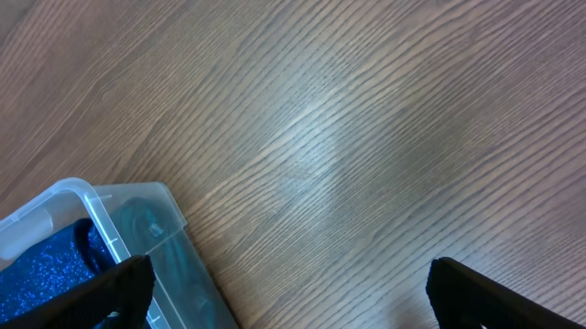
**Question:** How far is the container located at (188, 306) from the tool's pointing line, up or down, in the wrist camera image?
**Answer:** down by 222 mm

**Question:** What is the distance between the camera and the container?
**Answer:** 342 mm

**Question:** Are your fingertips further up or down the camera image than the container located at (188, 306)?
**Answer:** up

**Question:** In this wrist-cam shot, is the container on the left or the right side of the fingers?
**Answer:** left

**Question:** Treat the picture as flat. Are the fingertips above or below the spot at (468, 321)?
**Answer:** above

